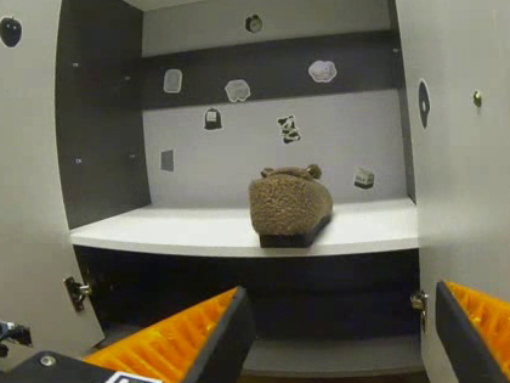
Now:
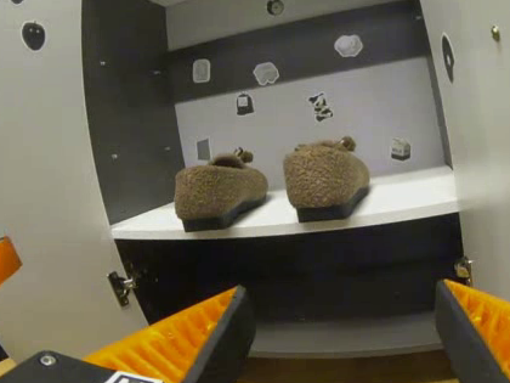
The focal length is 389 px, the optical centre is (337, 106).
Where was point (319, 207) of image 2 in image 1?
[282, 235]
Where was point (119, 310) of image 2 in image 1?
[74, 315]
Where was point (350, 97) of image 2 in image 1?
[319, 123]
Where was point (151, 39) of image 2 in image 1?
[125, 43]
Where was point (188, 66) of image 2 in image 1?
[160, 75]
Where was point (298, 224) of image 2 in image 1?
[259, 248]
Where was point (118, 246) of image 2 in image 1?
[76, 251]
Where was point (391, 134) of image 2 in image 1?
[356, 162]
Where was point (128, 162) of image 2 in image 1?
[91, 167]
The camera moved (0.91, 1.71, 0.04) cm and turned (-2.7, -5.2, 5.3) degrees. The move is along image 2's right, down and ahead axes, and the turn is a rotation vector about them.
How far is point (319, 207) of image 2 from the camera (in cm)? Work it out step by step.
In image 1: (282, 235)
Lens distortion: too large to triangulate
Depth by eye ≈ 39.9 cm
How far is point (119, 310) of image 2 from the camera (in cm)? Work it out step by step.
In image 1: (74, 315)
Lens distortion: too large to triangulate
Depth by eye ≈ 42.4 cm
